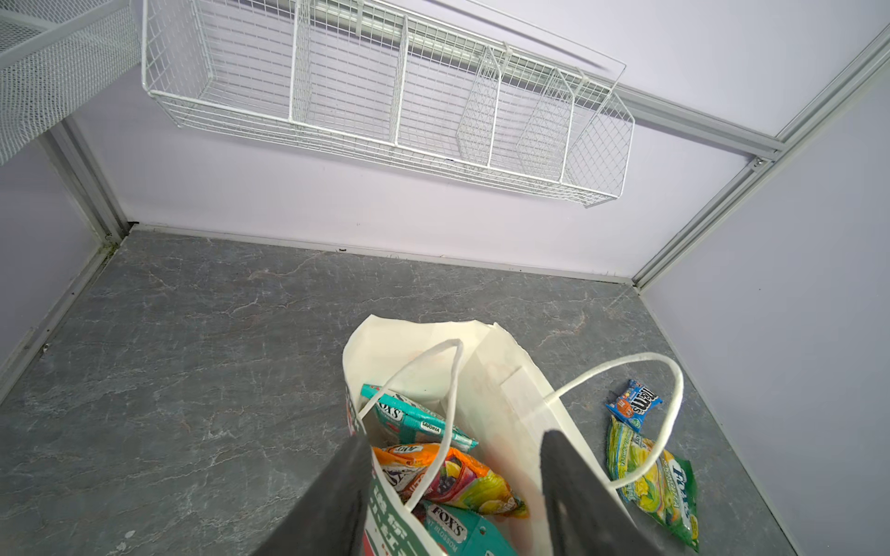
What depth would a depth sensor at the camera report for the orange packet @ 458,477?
Approx. 0.302 m.

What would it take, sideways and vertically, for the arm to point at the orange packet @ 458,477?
Right by 0.010 m, then down by 0.212 m.

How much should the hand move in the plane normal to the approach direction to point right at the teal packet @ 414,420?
Left by 0.035 m, then down by 0.184 m.

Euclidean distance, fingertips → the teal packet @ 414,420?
Approx. 0.249 m.

